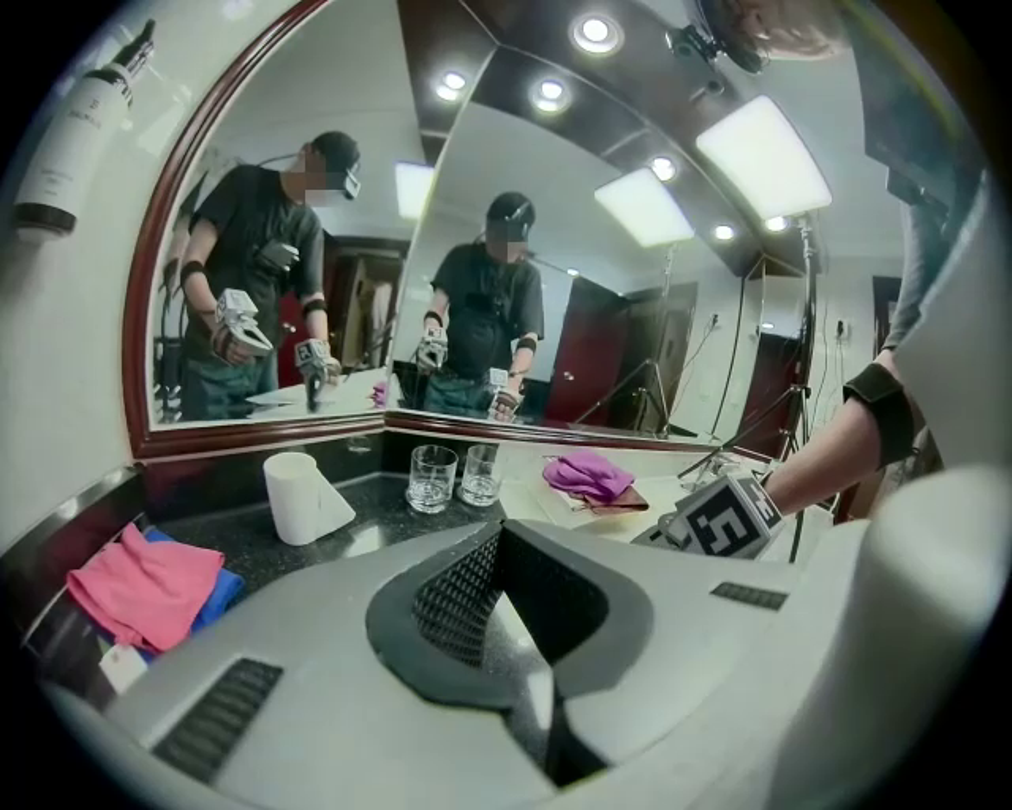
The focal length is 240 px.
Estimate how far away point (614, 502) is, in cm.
39.8
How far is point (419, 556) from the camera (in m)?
0.071
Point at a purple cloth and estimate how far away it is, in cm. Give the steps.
Position in the image: (577, 473)
Edges: (551, 462), (626, 487)
Size in pixels = √((626 − 551)² + (487 − 462)²) = 79 px
Physical size ≈ 15.1 cm
Depth = focal length × physical size ÷ size in pixels = 240 × 15.1 ÷ 79 = 45.9 cm
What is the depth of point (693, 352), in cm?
138.6
